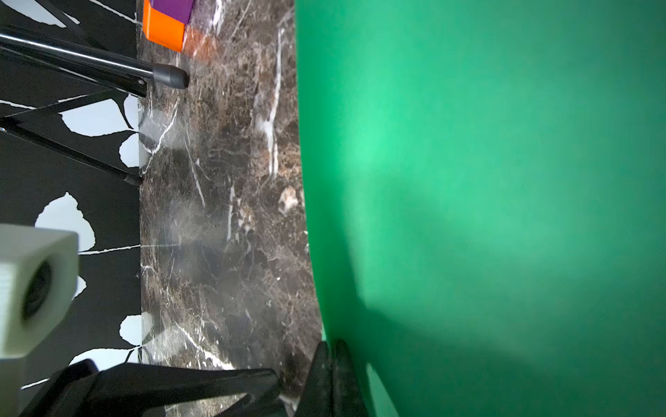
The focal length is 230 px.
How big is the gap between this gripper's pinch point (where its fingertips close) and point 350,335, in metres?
0.010

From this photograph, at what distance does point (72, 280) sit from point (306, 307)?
3.52 inches

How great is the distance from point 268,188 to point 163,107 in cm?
27.2

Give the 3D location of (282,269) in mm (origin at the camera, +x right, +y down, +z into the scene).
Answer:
(-25, 28, 126)

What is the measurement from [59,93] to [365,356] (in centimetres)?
62.7

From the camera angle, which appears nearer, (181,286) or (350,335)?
(350,335)

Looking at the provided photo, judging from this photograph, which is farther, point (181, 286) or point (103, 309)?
point (103, 309)

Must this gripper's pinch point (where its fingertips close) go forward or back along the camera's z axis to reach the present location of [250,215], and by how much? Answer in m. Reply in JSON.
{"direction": "forward", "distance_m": 0.054}

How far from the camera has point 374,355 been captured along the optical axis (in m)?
0.091

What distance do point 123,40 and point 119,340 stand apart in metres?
0.552

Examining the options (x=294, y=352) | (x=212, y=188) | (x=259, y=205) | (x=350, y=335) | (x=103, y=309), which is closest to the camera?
(x=350, y=335)

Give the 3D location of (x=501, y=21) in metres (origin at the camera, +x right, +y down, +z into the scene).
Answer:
(0.041, -0.043, 0.056)

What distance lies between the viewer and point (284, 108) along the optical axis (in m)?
0.121

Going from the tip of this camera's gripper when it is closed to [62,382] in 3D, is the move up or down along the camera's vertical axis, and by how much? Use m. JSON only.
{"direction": "down", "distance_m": 0.022}

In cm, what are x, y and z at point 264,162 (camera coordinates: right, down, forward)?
(-3.7, -2.8, 13.6)

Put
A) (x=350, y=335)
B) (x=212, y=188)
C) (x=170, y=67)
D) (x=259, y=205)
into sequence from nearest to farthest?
(x=350, y=335) < (x=259, y=205) < (x=212, y=188) < (x=170, y=67)

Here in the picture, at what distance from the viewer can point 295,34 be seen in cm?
11.4

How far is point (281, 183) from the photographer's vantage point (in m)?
0.125

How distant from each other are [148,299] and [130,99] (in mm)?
374

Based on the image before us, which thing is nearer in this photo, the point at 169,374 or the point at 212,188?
the point at 169,374

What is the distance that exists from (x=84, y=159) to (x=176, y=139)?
21.2cm

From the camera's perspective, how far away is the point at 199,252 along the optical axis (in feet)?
0.710

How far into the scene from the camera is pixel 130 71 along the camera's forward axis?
0.211m

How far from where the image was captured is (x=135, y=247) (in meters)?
0.481

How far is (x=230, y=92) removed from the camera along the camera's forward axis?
6.47 inches

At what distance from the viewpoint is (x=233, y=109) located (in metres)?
0.162

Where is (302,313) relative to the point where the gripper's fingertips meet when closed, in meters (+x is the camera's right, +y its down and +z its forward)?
(-0.013, -0.005, 0.020)
